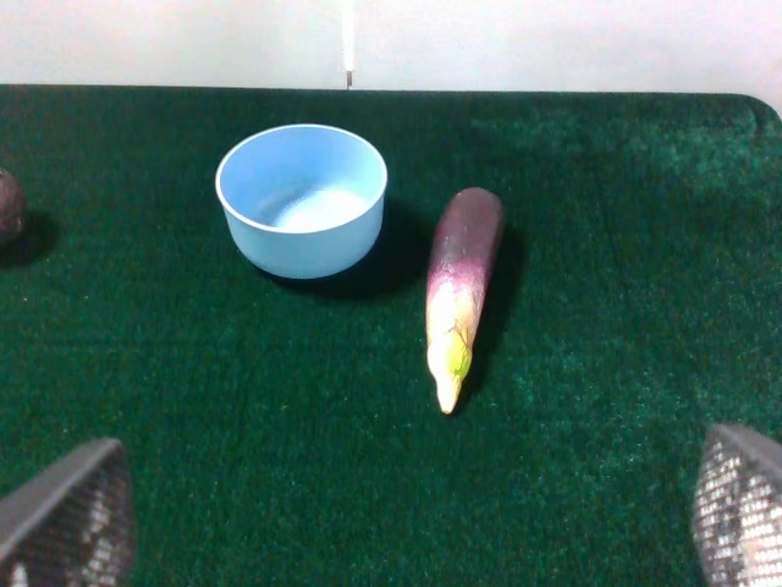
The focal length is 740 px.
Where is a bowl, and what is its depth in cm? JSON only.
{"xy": [299, 188], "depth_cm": 56.7}
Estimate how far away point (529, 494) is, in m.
0.414
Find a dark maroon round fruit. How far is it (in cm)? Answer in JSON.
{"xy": [12, 196], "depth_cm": 51.6}
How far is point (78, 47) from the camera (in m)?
0.657
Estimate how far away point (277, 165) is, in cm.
55.2
